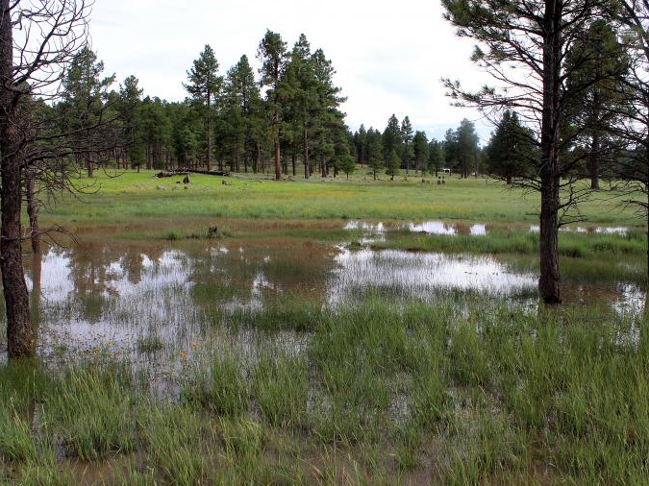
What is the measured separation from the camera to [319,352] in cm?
678

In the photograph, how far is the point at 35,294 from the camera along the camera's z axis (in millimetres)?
11448

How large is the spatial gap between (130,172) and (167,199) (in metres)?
27.3

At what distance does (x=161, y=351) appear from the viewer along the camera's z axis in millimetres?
7267

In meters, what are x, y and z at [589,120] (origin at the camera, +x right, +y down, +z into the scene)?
(6.20, -2.86, 10.81)

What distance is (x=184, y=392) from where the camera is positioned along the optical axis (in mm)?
5495

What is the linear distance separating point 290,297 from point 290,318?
2127 mm

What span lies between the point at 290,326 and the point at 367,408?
3.72 m

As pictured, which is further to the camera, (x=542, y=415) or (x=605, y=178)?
(x=605, y=178)

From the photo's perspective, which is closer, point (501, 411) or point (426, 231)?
point (501, 411)

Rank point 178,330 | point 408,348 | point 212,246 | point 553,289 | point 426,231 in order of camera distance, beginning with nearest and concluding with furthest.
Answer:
point 408,348 → point 178,330 → point 553,289 → point 212,246 → point 426,231

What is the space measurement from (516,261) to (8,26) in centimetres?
1455

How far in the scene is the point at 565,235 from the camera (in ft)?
68.5

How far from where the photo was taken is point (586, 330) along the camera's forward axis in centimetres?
701

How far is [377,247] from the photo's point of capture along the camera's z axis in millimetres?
19532

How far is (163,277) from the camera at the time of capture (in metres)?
13.5

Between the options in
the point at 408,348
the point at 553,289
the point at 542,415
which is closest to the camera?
the point at 542,415

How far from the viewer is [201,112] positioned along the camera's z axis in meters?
68.8

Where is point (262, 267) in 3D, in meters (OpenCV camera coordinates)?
(-1.99, 0.79, 15.11)

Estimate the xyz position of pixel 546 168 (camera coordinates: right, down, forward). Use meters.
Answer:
(4.73, -1.58, 9.86)

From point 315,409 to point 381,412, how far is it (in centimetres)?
69

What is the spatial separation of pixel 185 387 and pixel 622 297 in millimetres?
9941

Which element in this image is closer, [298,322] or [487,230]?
[298,322]
